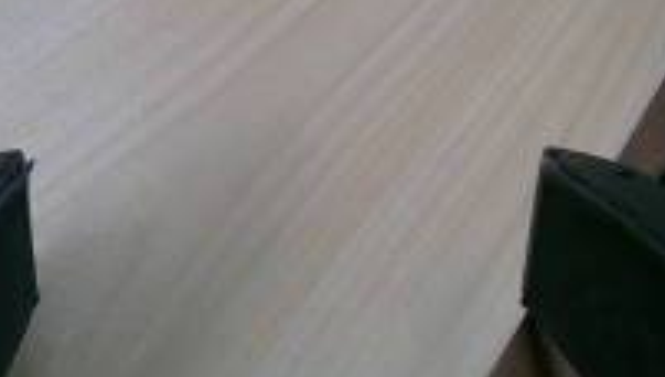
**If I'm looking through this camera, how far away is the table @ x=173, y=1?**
Roughly 5.9 inches.

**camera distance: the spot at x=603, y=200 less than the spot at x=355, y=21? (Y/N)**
Y

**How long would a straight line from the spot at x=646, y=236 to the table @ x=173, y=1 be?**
Just about 4.2 inches.

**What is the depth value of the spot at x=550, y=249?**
Roughly 3.9 inches.

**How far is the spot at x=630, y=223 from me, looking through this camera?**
The depth is 3.3 inches.

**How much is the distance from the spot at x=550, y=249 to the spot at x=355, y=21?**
About 3.5 inches apart.

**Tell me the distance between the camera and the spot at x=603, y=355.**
I'd estimate 3.6 inches.

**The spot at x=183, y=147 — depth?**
Around 5.6 inches.

